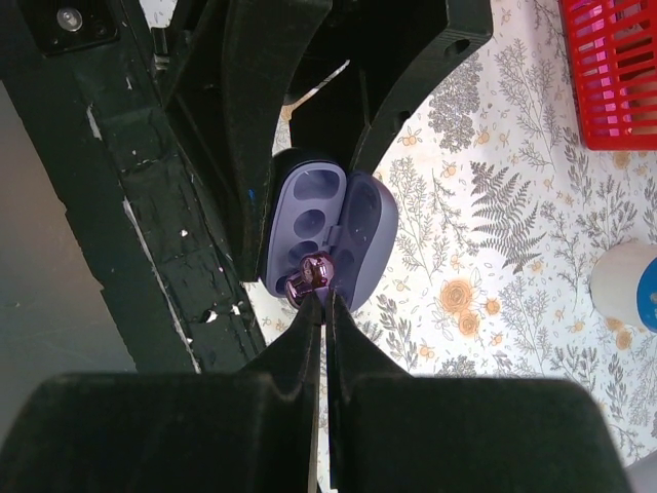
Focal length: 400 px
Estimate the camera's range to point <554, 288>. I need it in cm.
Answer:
~53.5 centimetres
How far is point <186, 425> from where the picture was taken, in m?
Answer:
~0.031 metres
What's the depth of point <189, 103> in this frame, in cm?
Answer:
~14.5 centimetres
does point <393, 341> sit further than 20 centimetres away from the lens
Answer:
Yes
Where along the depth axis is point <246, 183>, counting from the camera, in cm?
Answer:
~13.7 centimetres
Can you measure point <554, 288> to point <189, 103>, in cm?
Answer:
~53.6 centimetres
